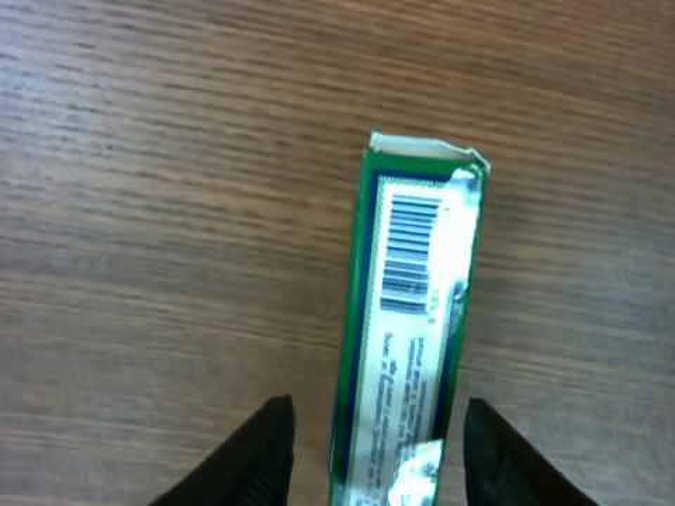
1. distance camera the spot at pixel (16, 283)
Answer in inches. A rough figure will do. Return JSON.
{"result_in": 5}
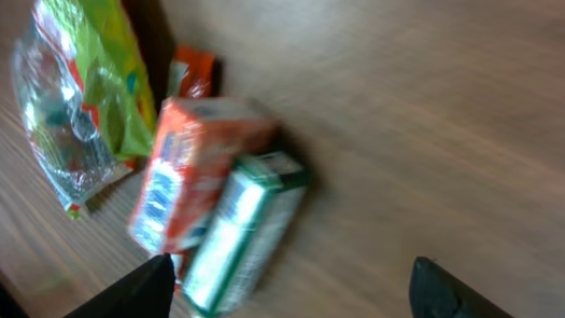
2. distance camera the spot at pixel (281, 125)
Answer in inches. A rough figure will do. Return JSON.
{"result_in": 7}
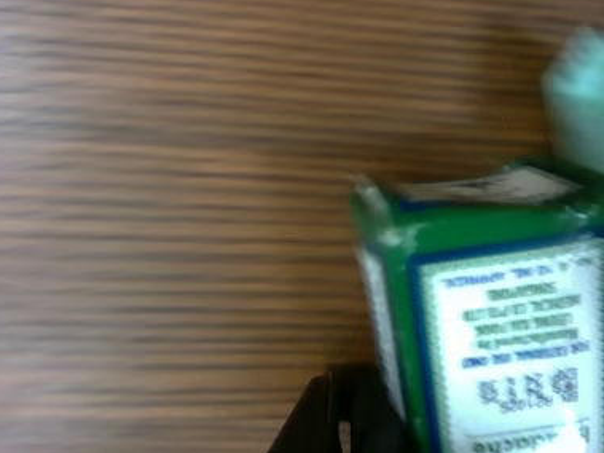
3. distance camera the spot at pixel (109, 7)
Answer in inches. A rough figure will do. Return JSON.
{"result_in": 3}
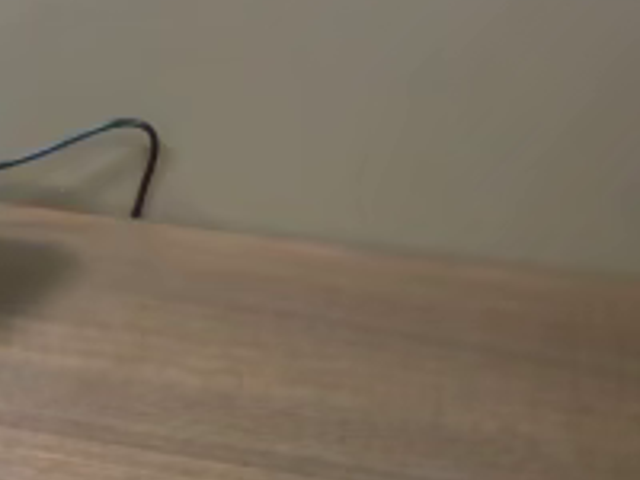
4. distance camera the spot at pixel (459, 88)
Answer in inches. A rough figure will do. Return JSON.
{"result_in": 24}
